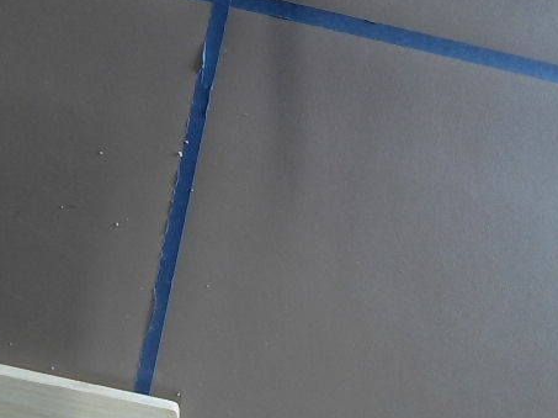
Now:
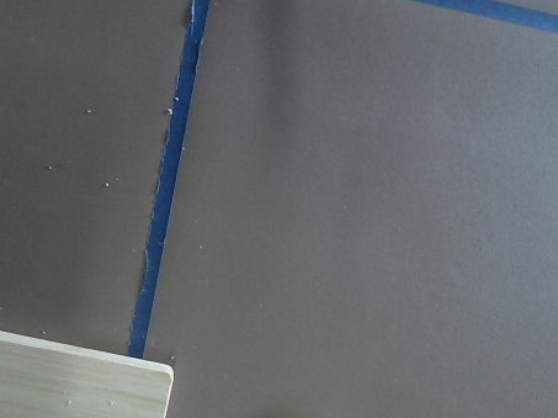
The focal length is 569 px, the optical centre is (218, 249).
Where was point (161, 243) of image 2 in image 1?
[170, 282]
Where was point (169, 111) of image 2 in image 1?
[179, 154]
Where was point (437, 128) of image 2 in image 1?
[440, 173]
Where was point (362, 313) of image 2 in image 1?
[365, 353]
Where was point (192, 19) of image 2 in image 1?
[203, 65]
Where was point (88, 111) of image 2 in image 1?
[100, 153]
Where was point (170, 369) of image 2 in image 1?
[176, 406]
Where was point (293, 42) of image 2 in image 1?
[301, 88]
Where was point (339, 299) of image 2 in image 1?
[342, 338]
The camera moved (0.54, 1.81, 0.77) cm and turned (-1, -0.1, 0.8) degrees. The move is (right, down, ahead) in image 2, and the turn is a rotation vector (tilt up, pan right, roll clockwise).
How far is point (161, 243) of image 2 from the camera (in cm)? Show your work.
Match in image 1: (170, 282)
Lens distortion: small
Corrected for the turn = (170, 282) rotated by (1, 0.1, -0.8) degrees = (171, 273)
Shift in y = 273 - 243 = 30 px
Pixels from centre = 273 - 249 = 24 px
Depth = (focal length * move down - pixels from centre * move ahead) / shift = (569 * 1.81 - 24 * 0.77) / 30 = (1029.89 - 18.48) / 30 = 1011.41 / 30 = 33.7 cm
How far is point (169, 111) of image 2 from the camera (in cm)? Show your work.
Match in image 1: (179, 154)
Lens distortion: small
Corrected for the turn = (179, 154) rotated by (1, 0.1, -0.8) degrees = (178, 144)
Shift in y = 144 - 111 = 33 px
Pixels from centre = 144 - 249 = -105 px
Depth = (focal length * move down - pixels from centre * move ahead) / shift = (569 * 1.81 - (-105) * 0.77) / 33 = (1029.89 - (-80.85)) / 33 = 1110.74 / 33 = 33.7 cm
